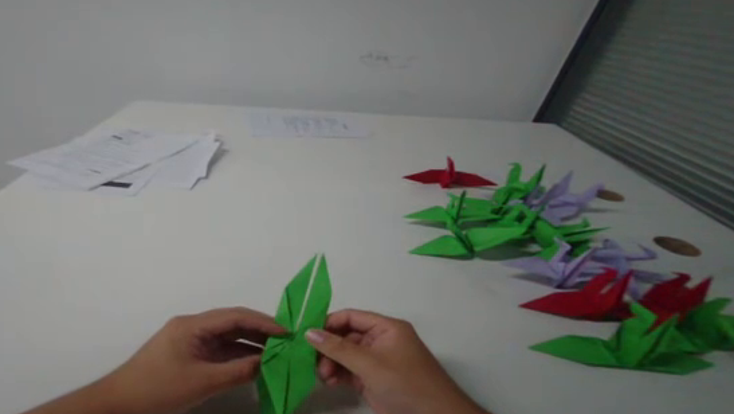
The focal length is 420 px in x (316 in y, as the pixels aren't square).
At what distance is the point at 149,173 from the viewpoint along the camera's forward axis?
671mm

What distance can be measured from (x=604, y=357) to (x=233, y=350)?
36.6 centimetres

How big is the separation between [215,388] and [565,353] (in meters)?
0.35

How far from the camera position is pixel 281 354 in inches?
13.04

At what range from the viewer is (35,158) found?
0.65 meters

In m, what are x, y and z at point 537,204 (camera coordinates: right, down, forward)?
(0.250, -0.006, 0.712)

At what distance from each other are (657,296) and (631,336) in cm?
11.9

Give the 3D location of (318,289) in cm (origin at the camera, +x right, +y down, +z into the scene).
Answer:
(-4.5, 9.3, 36.5)

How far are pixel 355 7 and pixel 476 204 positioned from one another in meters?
0.88

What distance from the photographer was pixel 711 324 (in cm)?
51.0

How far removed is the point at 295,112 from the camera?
3.404 feet

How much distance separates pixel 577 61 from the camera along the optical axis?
3.948 ft

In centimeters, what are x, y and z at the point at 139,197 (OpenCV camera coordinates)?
(-35.5, -1.9, 60.7)

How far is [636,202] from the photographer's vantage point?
84.3 cm

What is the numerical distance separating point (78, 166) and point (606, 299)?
786 mm

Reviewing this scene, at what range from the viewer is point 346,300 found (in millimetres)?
501

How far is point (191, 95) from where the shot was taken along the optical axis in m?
1.18

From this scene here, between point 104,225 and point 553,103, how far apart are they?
1.19m
